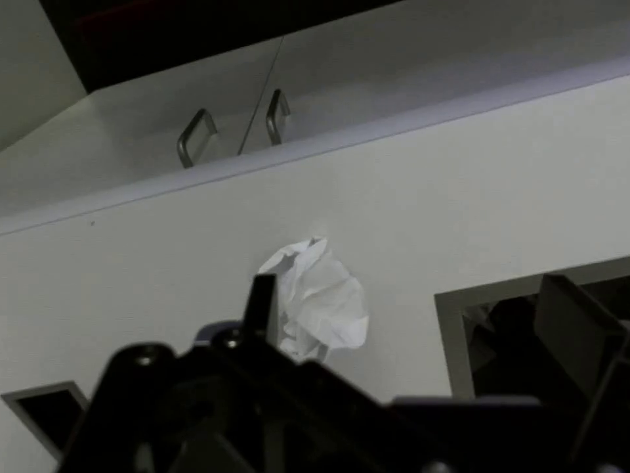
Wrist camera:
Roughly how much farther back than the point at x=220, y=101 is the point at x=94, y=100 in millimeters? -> I'd say 305 millimetres.
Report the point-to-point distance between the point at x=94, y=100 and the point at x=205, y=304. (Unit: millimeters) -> My estimate is 710 millimetres.
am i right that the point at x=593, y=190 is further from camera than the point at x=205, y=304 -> no
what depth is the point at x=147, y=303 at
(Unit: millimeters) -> 360 millimetres from the camera.
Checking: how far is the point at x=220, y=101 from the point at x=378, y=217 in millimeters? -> Roughly 360 millimetres in a straight line.
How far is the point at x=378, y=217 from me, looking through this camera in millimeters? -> Estimated at 321 millimetres.
